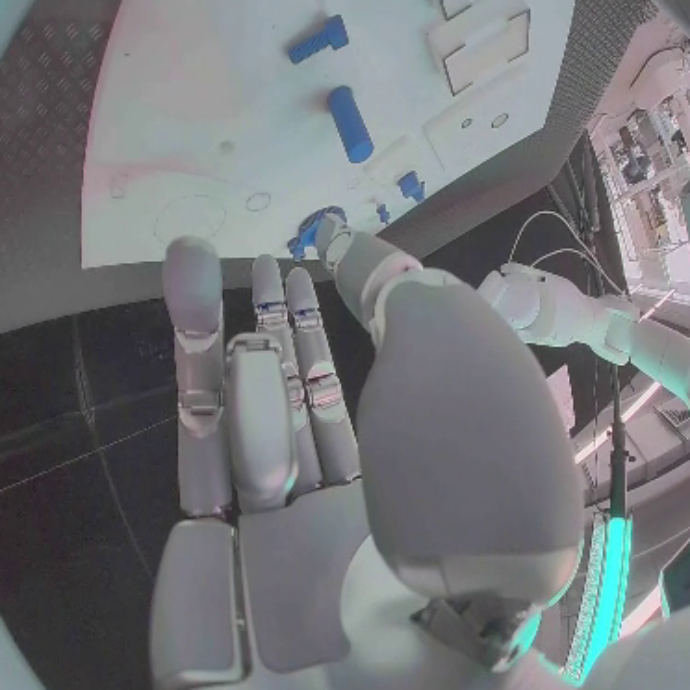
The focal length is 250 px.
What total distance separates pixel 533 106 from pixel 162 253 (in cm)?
42.7

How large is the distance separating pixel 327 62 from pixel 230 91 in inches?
2.28

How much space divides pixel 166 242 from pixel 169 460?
68.7 cm

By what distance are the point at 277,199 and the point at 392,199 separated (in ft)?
0.54

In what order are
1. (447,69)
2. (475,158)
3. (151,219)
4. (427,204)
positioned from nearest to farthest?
1. (447,69)
2. (151,219)
3. (475,158)
4. (427,204)

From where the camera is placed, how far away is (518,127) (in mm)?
216

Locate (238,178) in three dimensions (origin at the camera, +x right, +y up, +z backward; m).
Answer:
(-0.088, 0.106, -0.175)

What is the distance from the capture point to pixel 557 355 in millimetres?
885

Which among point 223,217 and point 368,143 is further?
point 223,217

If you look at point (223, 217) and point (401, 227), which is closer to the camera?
point (223, 217)

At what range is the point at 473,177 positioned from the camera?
1.080ft

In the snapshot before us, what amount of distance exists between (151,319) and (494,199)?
3.211ft

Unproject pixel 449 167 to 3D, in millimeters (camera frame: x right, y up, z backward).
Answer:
(135, 187, -276)

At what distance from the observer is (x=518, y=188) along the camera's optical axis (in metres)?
0.43

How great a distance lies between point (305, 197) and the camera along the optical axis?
236 mm

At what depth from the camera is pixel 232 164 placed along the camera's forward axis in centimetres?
15.8

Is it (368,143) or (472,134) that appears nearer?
(368,143)

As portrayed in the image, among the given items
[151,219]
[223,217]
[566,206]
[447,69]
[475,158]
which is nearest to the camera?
[447,69]

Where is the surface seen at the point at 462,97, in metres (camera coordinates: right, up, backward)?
(0.099, 0.173, -0.159)

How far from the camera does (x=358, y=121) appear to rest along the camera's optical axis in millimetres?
126

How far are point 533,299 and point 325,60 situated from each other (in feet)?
1.24

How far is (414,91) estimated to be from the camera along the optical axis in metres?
0.15

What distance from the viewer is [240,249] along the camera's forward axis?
27.6 cm
